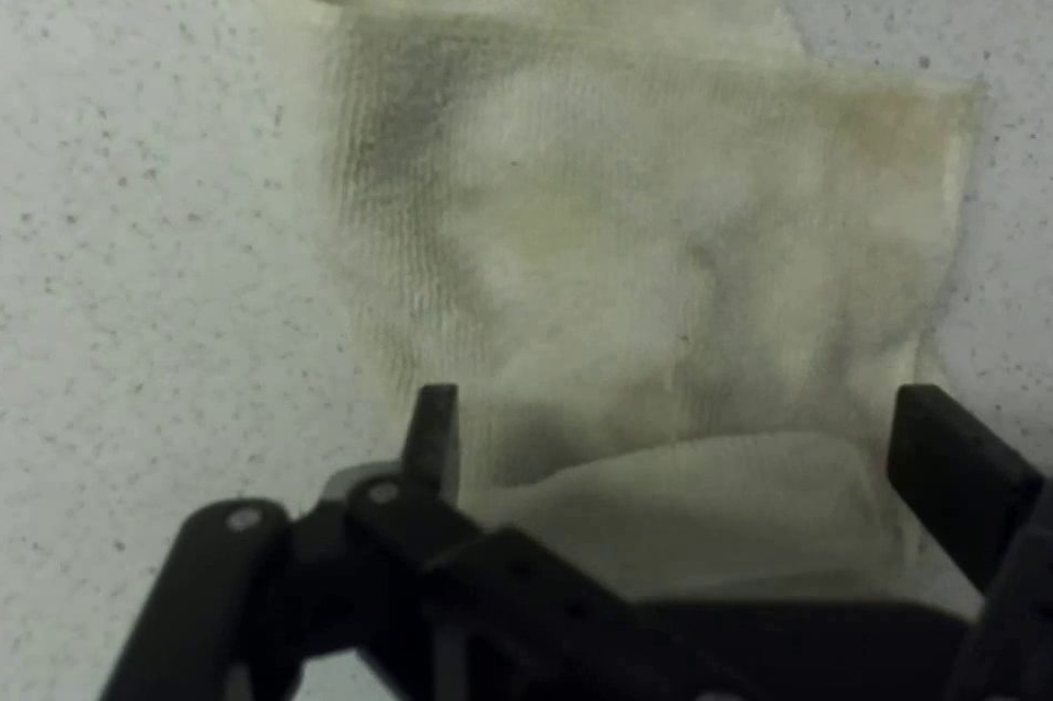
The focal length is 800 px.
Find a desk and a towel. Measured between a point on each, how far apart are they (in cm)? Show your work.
Desk: at (53, 242), depth ≈ 18.5 cm
Towel: at (644, 230), depth ≈ 18.7 cm
Gap across the image ≈ 13.6 cm
Depth gap = 18.7 - 18.5 = 0.2 cm
Straight-line distance = √(gap across the image² + depth gap²) = √(13.6² + 0.2²) = 13.6 cm
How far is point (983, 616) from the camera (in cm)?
8.4
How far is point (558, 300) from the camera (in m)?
0.187
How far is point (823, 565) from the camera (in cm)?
20.1
